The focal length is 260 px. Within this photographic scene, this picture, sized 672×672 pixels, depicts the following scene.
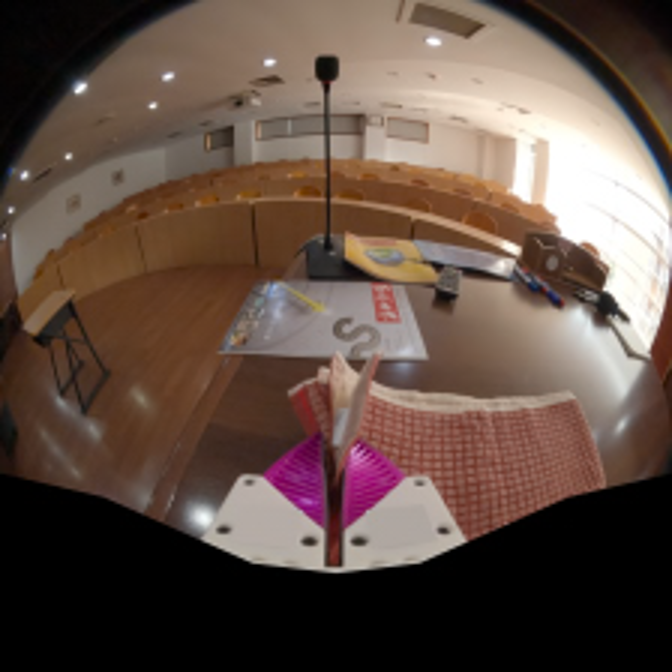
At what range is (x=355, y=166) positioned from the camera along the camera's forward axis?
443.8cm

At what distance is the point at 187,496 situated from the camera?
0.179 meters

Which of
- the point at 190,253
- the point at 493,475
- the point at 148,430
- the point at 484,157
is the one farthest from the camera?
the point at 484,157

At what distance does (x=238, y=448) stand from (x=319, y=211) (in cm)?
241.2

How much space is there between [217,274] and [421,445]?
9.770 ft

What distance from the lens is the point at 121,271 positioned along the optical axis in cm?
272.6

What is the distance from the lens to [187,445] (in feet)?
0.736

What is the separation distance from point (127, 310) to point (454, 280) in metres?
3.064

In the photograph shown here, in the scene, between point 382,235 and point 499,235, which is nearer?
point 382,235

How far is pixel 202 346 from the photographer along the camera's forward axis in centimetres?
176.9

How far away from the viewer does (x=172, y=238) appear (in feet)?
8.844

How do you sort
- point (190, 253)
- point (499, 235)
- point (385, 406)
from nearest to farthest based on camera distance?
point (385, 406) → point (499, 235) → point (190, 253)

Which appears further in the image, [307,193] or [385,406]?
[307,193]

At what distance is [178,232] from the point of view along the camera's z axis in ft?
8.715

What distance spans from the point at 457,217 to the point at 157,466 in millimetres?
3551

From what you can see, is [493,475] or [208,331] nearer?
[493,475]

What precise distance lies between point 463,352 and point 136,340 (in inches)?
94.85

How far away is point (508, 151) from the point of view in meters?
4.215

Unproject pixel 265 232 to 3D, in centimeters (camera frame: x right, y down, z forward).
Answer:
(-74.6, -107.9, 254.9)

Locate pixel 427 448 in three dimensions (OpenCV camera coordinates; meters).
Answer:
(0.084, 0.105, 0.217)

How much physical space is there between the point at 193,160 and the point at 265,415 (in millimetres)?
8658

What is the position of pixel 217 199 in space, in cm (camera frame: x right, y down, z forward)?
(-188.3, -214.6, 344.3)

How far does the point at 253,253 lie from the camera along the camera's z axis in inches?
107.60
